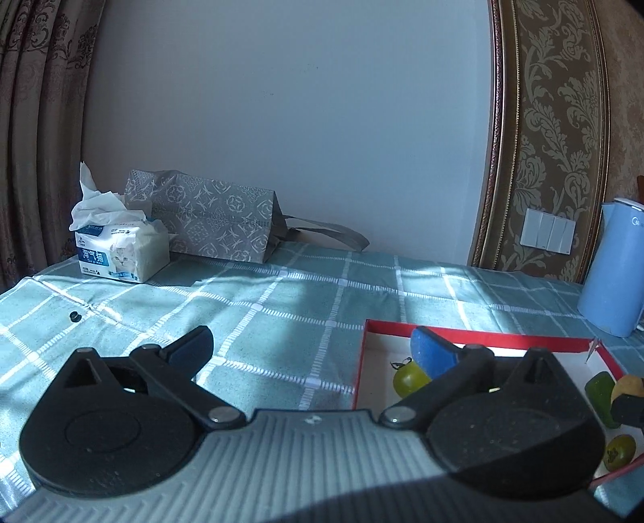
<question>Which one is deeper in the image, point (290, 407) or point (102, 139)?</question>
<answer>Point (102, 139).</answer>
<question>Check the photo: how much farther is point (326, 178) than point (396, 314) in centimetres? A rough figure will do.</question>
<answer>33 cm.</answer>
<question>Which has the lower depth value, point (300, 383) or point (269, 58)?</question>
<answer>Point (300, 383).</answer>
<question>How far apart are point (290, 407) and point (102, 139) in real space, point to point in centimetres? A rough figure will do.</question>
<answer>103 cm.</answer>
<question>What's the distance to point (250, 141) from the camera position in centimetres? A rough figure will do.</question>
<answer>71 cm.</answer>
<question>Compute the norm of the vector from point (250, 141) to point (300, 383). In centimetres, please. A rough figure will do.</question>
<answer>63 cm.</answer>
